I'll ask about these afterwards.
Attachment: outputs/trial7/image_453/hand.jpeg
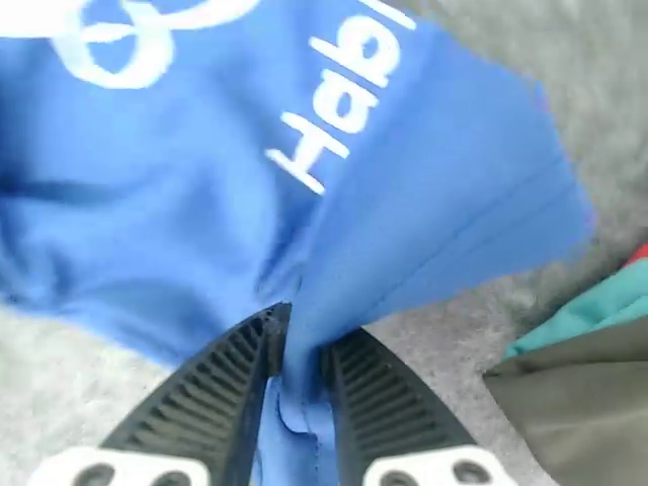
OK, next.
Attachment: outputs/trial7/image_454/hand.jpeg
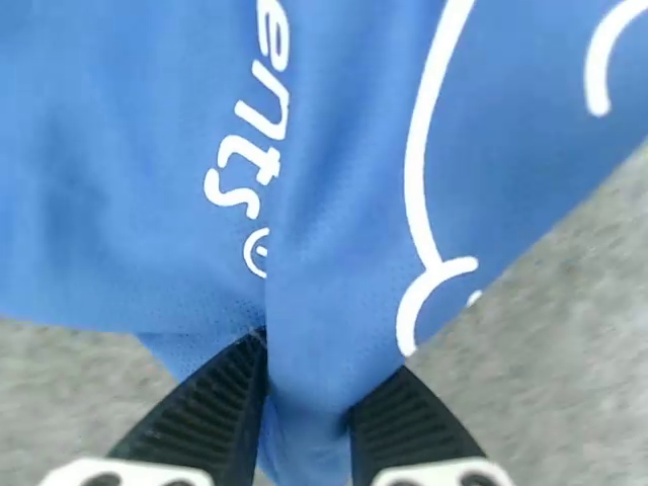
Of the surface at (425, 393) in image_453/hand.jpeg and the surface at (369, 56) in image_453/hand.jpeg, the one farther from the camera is the surface at (369, 56) in image_453/hand.jpeg.
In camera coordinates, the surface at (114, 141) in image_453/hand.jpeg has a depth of 14.8cm.
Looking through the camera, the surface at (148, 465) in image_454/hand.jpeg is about 7.4cm away.
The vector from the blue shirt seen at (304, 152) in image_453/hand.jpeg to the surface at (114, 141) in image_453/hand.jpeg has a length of 6.1cm.
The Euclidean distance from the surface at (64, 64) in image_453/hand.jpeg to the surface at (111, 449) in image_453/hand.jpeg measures 11.7cm.
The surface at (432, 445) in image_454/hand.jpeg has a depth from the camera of 8.3cm.
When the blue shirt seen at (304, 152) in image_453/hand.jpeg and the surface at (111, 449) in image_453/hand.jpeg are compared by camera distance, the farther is the blue shirt seen at (304, 152) in image_453/hand.jpeg.
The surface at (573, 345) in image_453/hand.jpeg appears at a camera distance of 15.1cm.
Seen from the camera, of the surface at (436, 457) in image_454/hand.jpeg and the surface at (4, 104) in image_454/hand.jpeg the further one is the surface at (4, 104) in image_454/hand.jpeg.
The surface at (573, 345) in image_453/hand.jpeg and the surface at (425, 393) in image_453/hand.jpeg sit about 8.2cm from each other.
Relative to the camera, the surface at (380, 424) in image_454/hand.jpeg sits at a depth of 8.9cm.
